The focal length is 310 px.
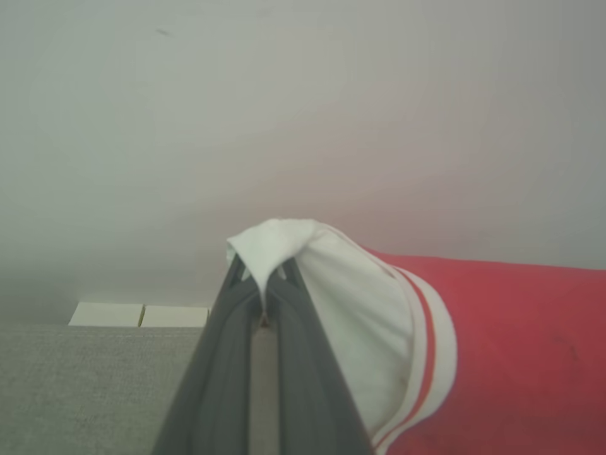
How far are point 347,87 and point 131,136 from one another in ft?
0.685

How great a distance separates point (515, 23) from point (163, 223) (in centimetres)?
38.3

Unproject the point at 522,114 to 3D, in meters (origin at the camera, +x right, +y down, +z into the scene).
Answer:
(0.203, -0.105, 0.297)

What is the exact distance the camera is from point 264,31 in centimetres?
23.8

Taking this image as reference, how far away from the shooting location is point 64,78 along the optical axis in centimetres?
24.7

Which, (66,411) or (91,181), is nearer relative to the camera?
(66,411)

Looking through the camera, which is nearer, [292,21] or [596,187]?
[292,21]

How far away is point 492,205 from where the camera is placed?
362mm

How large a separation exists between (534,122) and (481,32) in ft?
0.353

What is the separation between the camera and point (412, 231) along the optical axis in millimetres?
380

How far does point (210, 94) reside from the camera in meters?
0.265

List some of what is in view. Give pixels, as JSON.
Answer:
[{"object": "garment", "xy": [536, 353]}]

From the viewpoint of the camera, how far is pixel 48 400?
16.0cm

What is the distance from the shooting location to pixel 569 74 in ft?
0.907

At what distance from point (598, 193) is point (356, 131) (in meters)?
0.293

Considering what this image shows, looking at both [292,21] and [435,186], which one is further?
[435,186]

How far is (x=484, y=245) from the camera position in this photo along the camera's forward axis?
40.0cm

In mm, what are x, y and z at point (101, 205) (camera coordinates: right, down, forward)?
(-225, -25, 324)
